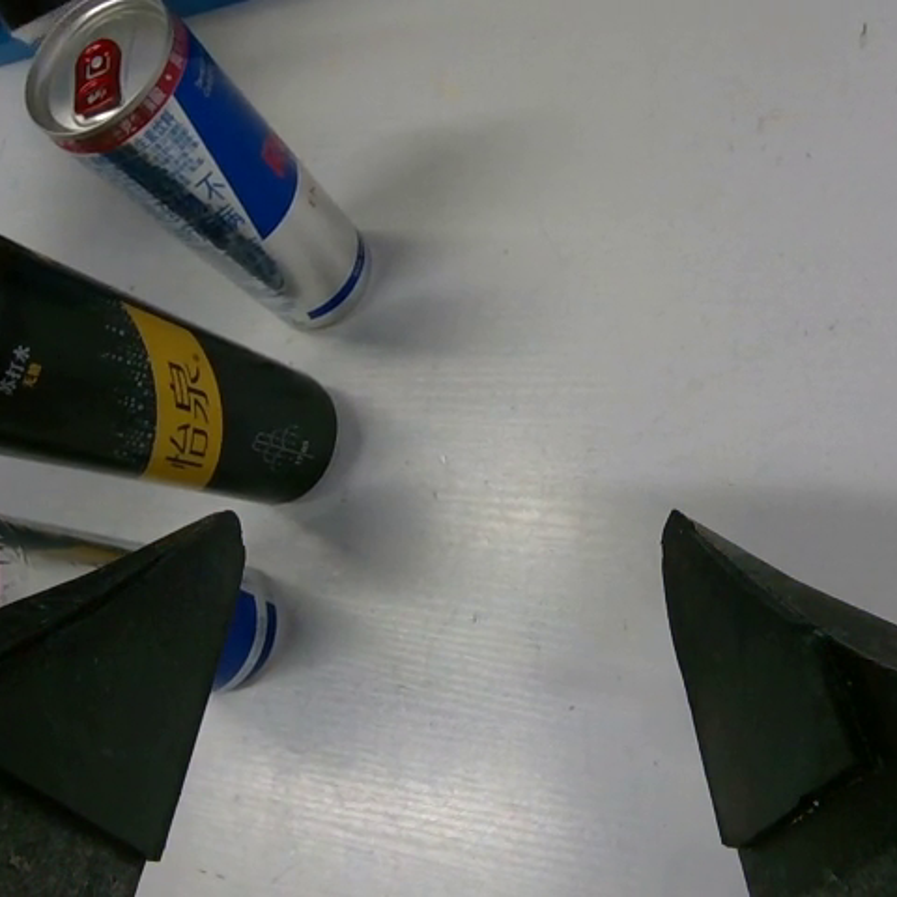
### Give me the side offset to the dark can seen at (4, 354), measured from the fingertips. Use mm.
Left: 111 millimeters.

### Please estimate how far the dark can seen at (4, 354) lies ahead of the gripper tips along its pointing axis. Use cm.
5.0 centimeters.

